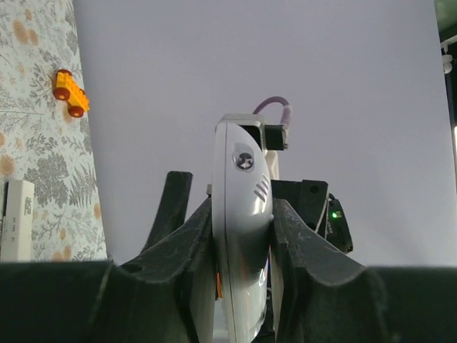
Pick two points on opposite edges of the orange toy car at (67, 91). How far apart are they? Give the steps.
Real size ≈ 9.7 cm
Edge pixels: (56, 75), (83, 114)
Apparent size = √((83 - 56)² + (114 - 75)²) = 47 px
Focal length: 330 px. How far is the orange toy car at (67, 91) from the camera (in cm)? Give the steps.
Depth = focal length × real size / apparent size = 330 × 9.7 / 47 = 68.1 cm
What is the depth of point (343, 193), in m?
0.886
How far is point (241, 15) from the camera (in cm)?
86.1
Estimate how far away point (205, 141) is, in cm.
85.8
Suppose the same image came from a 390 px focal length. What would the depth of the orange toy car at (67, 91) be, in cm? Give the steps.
Depth = focal length × real size / apparent size = 390 × 9.7 / 47 = 80.5 cm
